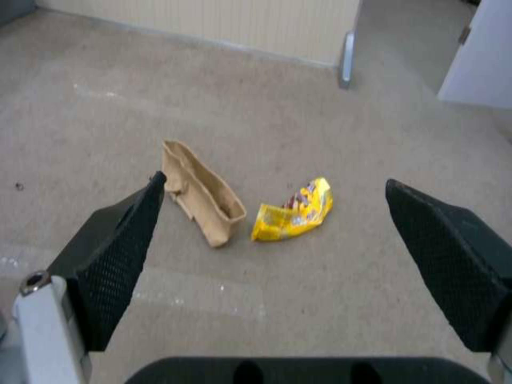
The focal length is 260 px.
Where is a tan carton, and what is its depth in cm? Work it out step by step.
Location: (201, 197)
Edge pixels: (162, 145), (232, 231)
Size in pixels = sqrt((232 - 162)^2 + (231 - 145)^2) = 111 px
Actual size: about 20.4 cm
Distance = focal length * actual size / size in pixels = 260 * 20.4 / 111 = 47.8 cm
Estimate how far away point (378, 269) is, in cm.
49.3
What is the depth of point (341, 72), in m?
0.975
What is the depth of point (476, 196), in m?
0.671
